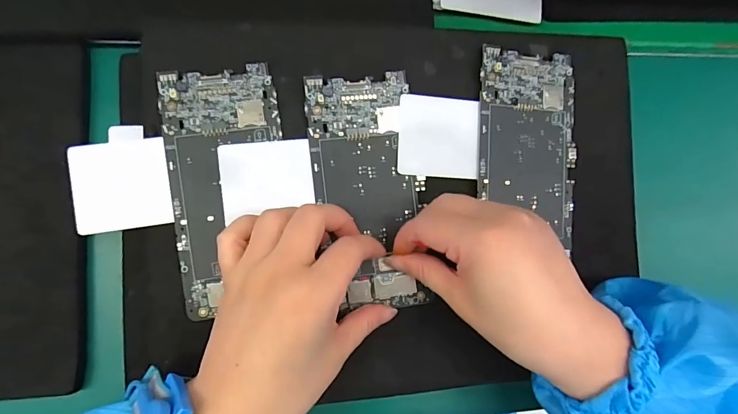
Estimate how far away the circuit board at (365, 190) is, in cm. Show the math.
Opposite edges: (367, 77), (396, 307)
Actual span ≈ 15.5 cm
Span in the image = √((396 − 367)² + (307 − 77)²) = 232 px
Focal length ≈ 400 px
Distance from the camera = focal length × actual span ÷ span in the image = 400 × 15.5 ÷ 232 = 26.7 cm
